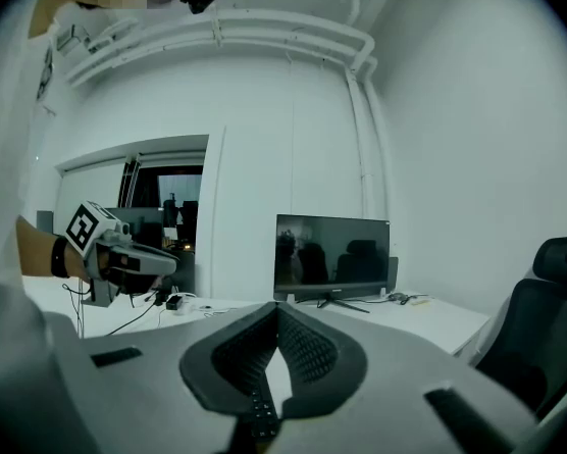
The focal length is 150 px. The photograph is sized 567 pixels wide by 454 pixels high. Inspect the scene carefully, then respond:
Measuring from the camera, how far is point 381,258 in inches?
29.56

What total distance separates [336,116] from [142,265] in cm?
148.4

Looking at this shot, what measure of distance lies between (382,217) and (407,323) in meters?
0.72

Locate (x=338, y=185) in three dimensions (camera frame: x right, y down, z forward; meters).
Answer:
(0.383, -0.293, 1.036)

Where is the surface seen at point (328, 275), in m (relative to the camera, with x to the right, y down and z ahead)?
(0.222, 0.238, 0.719)

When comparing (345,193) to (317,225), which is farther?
(345,193)

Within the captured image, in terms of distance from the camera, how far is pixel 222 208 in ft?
2.93

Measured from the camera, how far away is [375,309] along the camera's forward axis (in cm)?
68.9

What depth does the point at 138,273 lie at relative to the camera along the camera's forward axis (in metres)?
0.18

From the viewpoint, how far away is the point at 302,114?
3.427ft

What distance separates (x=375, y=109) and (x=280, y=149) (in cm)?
99.3

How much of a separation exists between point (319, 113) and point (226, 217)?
1.08m

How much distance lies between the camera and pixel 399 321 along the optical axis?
21.60 inches

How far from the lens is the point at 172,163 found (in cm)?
104.0

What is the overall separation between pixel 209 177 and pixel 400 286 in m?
1.55

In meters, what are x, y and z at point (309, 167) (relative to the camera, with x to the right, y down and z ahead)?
(0.179, -0.404, 1.014)

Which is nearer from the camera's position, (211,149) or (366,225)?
(366,225)

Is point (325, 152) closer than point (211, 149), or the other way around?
point (211, 149)

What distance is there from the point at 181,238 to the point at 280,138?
105.9cm

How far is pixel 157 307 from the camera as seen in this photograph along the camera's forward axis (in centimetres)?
52.6

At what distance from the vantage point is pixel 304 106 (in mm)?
1056
